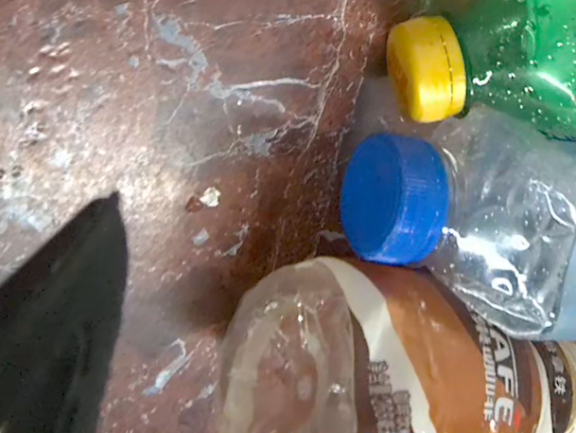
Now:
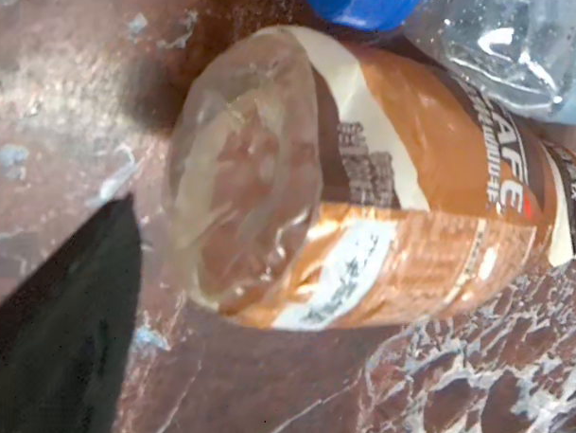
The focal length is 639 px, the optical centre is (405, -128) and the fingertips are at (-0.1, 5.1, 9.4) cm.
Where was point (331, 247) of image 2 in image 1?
out of view
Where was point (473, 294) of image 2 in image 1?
out of view
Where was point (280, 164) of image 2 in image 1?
[317, 391]
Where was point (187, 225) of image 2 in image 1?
[235, 431]
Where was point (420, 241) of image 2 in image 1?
out of view
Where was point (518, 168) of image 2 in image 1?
[510, 383]
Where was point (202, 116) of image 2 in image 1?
[252, 331]
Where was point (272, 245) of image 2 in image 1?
out of view
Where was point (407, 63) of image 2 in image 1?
[421, 285]
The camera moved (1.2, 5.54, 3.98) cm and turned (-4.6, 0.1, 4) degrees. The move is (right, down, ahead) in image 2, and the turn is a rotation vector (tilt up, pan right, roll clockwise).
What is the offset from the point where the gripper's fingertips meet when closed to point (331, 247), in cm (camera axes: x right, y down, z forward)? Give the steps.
Match in image 1: out of view, so can't triangulate
Estimated depth ≈ 12.1 cm
Right of the camera ≈ -1.4 cm
Down from the camera ≈ 6.6 cm
Offset = (right, down, depth) - fingertips = (-1.4, 6.6, 12.1) - (-0.1, 5.1, 9.4) = (-1.3, 1.5, 2.7) cm
Is that point where the fingertips would close? no
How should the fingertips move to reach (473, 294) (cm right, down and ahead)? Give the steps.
Match in image 1: out of view, so can't triangulate
Estimated depth ≈ 15.7 cm
Right of the camera ≈ 1.7 cm
Down from the camera ≈ 9.7 cm
Offset = (right, down, depth) - fingertips = (1.7, 9.7, 15.7) - (-0.1, 5.1, 9.4) = (1.8, 4.6, 6.3) cm
Is that point where the fingertips would close? no
